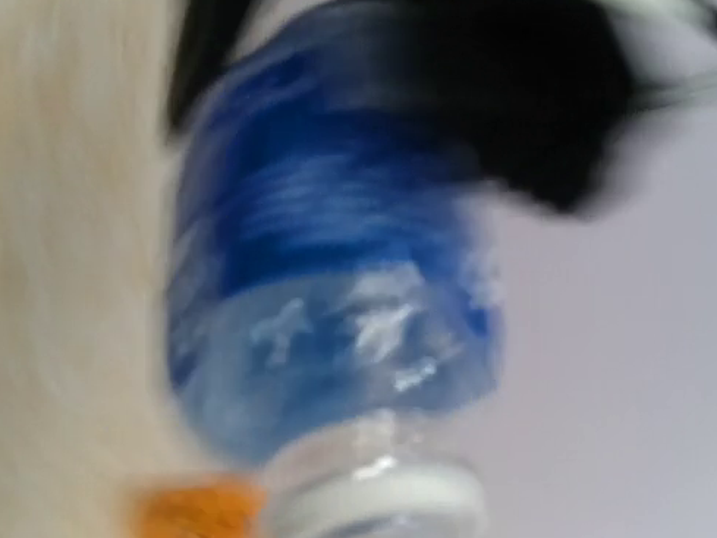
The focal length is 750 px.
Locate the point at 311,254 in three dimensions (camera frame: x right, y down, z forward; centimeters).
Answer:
(-0.7, -0.2, 10.7)

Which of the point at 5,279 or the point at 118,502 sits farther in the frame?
the point at 118,502

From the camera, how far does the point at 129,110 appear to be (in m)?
0.454

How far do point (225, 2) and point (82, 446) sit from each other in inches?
11.77

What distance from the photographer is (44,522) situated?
0.349m

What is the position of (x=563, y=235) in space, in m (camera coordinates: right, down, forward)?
(0.226, -0.037, 0.813)

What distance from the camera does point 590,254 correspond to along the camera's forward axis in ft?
2.603

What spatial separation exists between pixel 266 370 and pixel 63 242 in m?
0.318

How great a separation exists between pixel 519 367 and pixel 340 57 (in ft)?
2.307

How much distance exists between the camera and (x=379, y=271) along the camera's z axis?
0.352 ft

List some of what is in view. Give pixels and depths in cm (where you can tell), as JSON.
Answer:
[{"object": "white neck ring", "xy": [379, 497]}, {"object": "blue bottle", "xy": [320, 271], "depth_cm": 10.5}]

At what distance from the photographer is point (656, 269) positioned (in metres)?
0.757

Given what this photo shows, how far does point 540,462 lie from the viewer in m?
0.746

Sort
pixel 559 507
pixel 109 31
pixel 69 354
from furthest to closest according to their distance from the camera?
pixel 559 507 > pixel 109 31 > pixel 69 354

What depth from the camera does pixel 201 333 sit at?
11.3 centimetres

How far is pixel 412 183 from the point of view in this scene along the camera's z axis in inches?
4.54

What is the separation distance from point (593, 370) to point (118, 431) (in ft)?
1.686

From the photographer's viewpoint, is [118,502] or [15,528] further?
[118,502]
